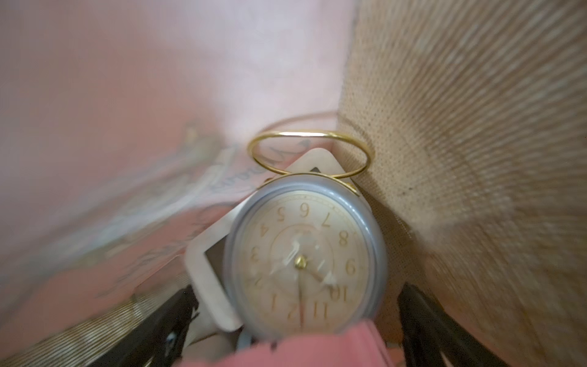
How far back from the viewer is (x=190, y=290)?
0.11 meters

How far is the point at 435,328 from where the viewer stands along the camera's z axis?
0.223ft

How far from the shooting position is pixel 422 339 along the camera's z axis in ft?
0.26

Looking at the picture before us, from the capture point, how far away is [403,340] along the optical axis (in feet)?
0.30

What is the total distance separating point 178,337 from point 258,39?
0.11 m

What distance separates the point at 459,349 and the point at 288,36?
0.10 metres

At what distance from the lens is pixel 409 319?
0.278 ft

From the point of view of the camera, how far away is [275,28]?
0.198ft

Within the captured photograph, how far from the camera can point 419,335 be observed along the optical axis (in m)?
0.08

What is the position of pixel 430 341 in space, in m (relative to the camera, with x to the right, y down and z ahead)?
(0.050, 0.054, 0.075)

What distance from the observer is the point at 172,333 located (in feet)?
0.28

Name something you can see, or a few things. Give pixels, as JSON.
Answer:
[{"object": "alarm clock", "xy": [305, 256]}]

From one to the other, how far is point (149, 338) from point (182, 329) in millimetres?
21

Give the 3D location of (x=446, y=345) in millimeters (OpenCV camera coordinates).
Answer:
(48, 47, 64)

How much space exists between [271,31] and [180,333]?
0.379ft
